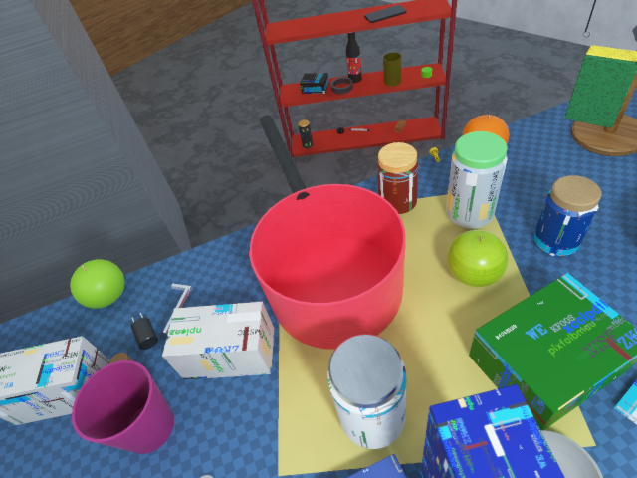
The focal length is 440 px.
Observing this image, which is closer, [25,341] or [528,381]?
[528,381]

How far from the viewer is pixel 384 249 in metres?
0.66

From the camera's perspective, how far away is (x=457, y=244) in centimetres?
58.8

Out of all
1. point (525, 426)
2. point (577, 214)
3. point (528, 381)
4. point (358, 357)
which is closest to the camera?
point (525, 426)

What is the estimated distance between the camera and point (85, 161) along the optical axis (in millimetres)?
1187

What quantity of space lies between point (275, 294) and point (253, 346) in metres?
0.07

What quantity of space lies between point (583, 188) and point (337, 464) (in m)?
0.46

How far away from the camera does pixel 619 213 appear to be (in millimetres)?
662

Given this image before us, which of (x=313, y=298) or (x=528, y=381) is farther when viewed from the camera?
(x=313, y=298)

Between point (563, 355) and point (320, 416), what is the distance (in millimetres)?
281

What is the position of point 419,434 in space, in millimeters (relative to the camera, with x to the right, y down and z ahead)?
(115, 223, 500)

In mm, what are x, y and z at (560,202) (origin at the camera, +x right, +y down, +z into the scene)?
(310, -46, 561)

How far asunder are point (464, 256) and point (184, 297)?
1.348 feet

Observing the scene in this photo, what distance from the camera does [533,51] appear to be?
2.42 meters

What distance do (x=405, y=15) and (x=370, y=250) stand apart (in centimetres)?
133.5

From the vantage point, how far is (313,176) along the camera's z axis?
2.01 metres

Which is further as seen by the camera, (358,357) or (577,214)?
(577,214)

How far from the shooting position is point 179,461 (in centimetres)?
51.9

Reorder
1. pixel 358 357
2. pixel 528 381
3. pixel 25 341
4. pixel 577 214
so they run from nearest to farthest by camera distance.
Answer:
pixel 358 357
pixel 528 381
pixel 577 214
pixel 25 341

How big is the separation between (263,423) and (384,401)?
0.20 m

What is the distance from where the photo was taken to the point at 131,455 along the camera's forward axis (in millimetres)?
532

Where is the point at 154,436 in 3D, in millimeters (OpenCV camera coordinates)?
(-189, 228, 506)

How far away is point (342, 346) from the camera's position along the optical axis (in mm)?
435
